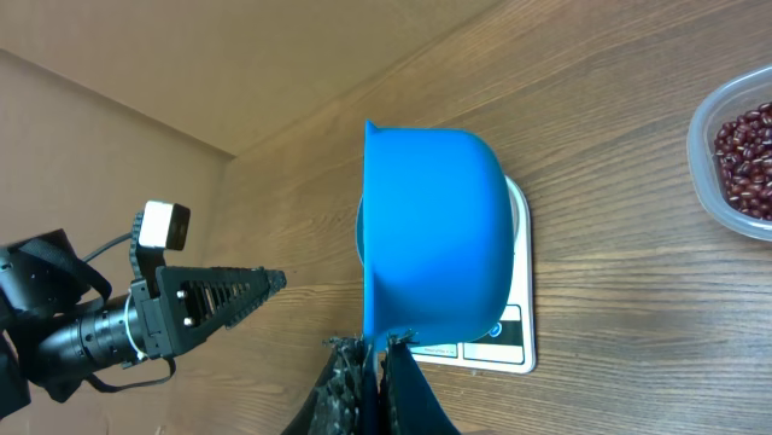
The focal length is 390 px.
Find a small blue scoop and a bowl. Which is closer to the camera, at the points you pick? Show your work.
Small blue scoop: pixel (436, 222), depth ≈ 9.9 cm
Bowl: pixel (738, 97), depth ≈ 26.7 cm
Compare the depths: 9.9 < 26.7
Closer: small blue scoop
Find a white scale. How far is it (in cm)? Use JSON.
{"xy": [502, 352], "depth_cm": 37.7}
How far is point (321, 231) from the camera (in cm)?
67.5
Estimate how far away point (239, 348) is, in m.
0.752
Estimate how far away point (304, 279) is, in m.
0.668
